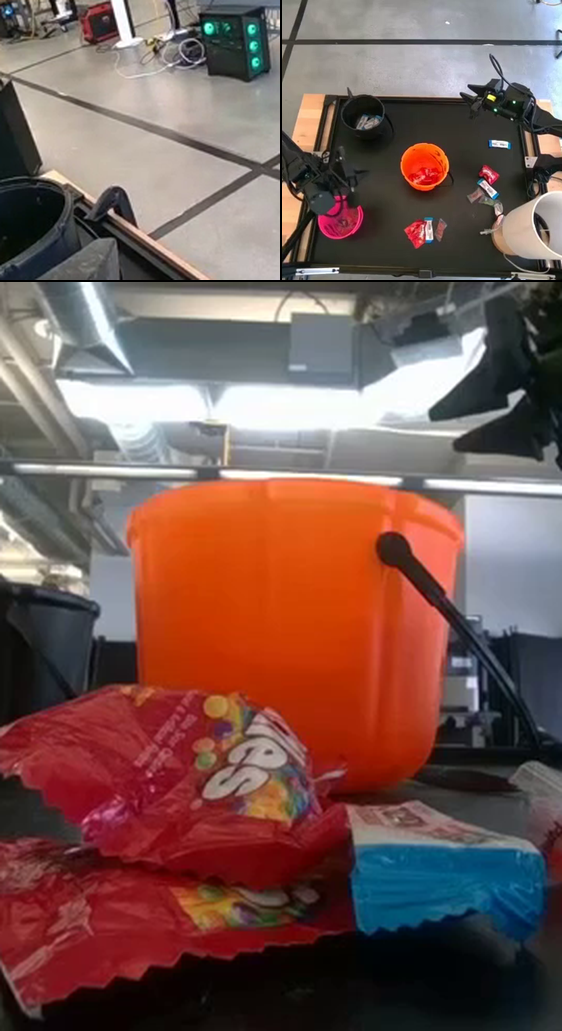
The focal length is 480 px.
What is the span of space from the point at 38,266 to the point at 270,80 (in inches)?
127.84

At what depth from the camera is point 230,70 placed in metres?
3.662

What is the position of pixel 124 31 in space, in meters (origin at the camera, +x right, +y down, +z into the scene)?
(-0.137, -1.040, 4.766)

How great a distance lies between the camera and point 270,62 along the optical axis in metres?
3.622

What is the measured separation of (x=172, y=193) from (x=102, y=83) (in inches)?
83.83

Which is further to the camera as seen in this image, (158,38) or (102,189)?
(158,38)

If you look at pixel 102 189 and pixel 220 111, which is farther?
pixel 220 111

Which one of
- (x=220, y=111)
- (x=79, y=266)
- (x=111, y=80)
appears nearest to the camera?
(x=79, y=266)

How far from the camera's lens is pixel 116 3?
184.67 inches

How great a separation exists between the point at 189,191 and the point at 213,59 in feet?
5.717

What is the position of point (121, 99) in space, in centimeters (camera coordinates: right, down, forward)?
(-13.5, -31.1, 382.0)

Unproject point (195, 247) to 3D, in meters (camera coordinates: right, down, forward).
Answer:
(0.228, 0.437, 1.913)

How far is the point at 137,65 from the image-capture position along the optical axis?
4497mm

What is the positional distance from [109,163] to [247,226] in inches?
42.89

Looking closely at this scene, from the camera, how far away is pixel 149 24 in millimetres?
5214

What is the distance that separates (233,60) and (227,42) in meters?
0.147

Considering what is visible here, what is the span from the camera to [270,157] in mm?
2457

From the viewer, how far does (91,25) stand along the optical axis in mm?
5507

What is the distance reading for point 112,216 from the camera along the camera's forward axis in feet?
2.214

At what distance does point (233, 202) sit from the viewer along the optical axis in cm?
214.7

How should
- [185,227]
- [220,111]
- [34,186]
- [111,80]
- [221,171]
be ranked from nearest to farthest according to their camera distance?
[34,186]
[185,227]
[221,171]
[220,111]
[111,80]

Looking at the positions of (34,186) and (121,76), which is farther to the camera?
(121,76)

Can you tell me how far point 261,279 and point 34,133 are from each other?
2.357 m
